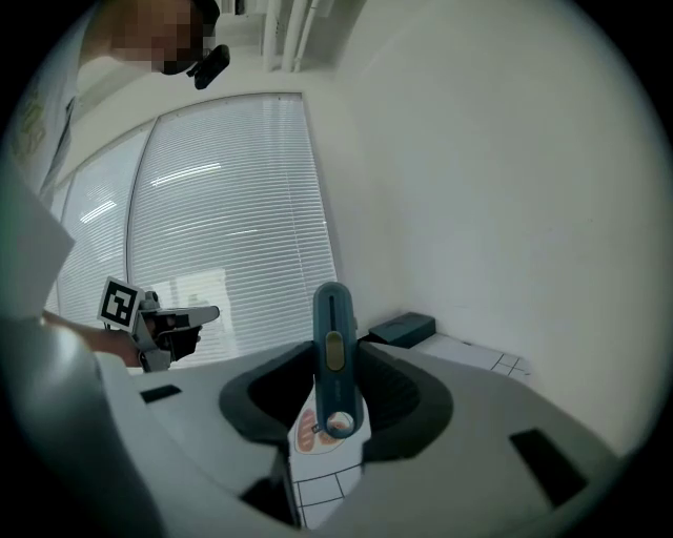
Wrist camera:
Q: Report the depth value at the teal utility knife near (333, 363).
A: The camera is 100 mm from the teal utility knife near (333, 363).
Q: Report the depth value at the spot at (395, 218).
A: The camera is 684 mm from the spot at (395, 218).
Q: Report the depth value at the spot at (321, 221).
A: The camera is 760 mm from the spot at (321, 221).
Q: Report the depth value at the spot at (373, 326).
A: The camera is 740 mm from the spot at (373, 326).
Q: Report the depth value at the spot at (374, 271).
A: The camera is 763 mm from the spot at (374, 271).
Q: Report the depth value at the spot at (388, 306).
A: The camera is 768 mm from the spot at (388, 306).
